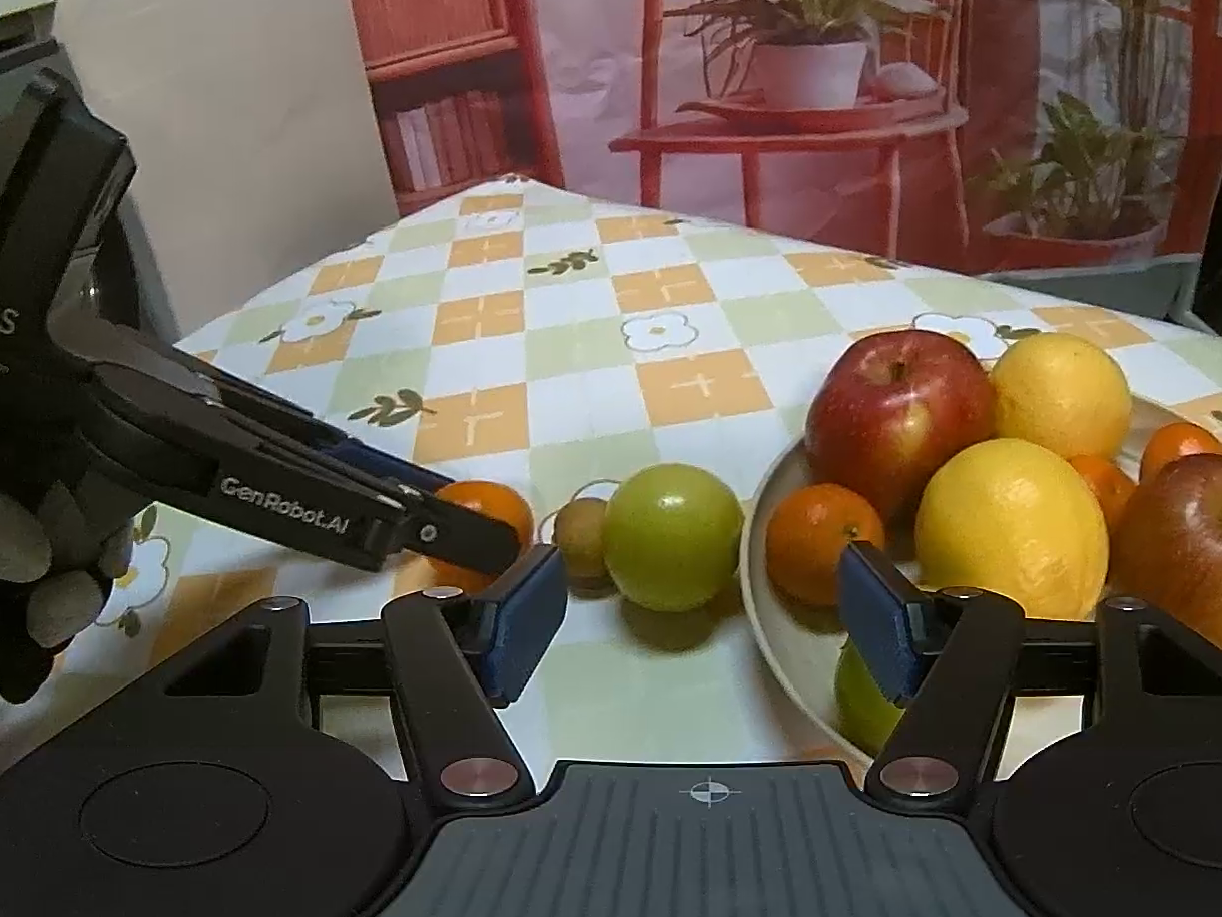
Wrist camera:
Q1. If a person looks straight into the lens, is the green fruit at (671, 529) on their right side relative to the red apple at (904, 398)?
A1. yes

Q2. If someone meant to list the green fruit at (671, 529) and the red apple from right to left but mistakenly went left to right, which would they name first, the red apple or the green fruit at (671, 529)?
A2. the green fruit

